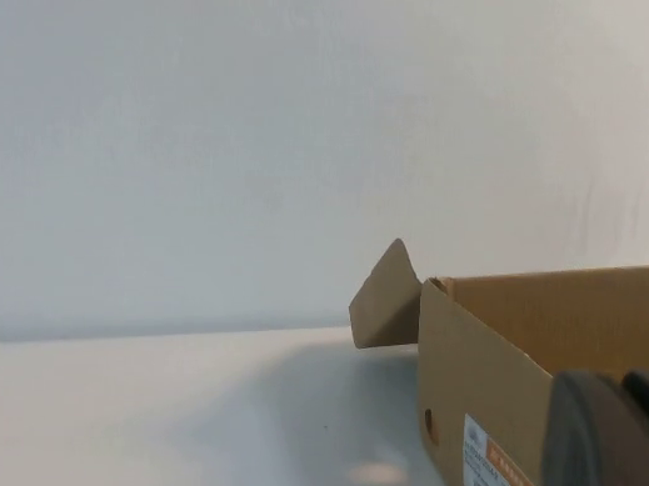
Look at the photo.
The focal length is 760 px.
depth to pixel [63, 230]: 74.1 cm
pixel [513, 146] z-depth: 78.4 cm
pixel [314, 476]/pixel [493, 128] farther from lens: pixel [493, 128]
closer to camera (pixel [166, 89] vs pixel [614, 287]): pixel [614, 287]
pixel [493, 128]–pixel [614, 287] distance: 27.9 cm
